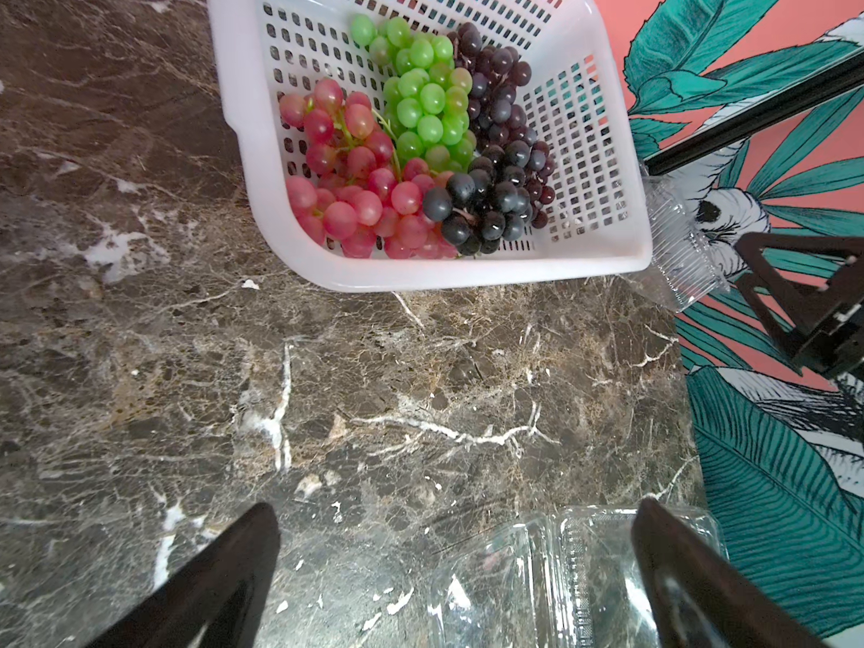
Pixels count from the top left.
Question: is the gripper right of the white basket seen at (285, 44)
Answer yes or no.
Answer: Yes.

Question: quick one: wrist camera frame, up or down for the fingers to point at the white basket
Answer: Up.

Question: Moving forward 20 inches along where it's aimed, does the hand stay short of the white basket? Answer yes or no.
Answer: No.

